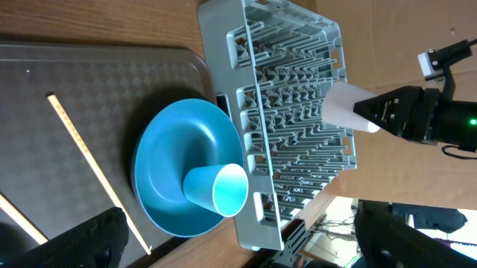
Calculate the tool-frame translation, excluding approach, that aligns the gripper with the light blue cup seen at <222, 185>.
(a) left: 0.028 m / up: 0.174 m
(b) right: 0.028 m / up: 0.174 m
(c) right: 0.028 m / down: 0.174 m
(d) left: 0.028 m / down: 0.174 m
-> (d)
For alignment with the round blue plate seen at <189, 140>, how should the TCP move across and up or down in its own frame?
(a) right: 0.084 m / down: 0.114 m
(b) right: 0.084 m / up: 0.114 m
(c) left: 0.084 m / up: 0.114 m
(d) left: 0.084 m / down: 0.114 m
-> (d)
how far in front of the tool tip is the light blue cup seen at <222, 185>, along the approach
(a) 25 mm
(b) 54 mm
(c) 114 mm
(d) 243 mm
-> (d)
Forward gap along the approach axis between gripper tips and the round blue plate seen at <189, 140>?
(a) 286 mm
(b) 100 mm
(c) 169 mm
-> (a)
